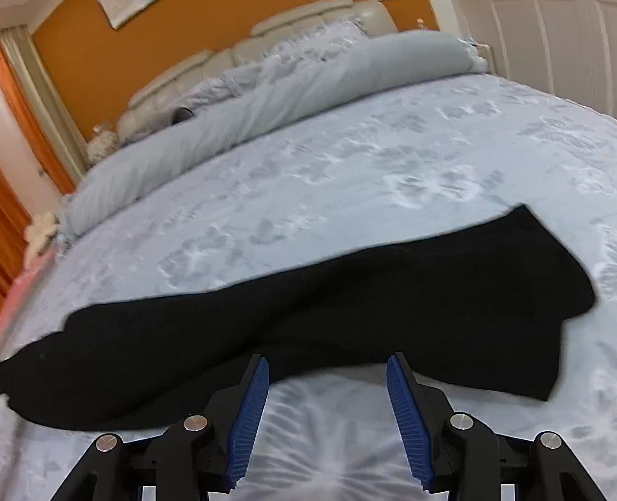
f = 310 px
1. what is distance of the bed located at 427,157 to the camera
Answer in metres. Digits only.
0.406
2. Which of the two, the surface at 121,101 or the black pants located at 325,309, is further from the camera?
surface at 121,101
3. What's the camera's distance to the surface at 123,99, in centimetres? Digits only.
186.6
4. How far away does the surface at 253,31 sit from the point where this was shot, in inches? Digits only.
61.1
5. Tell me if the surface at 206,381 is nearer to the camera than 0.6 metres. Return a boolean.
true
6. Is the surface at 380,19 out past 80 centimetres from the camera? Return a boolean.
true
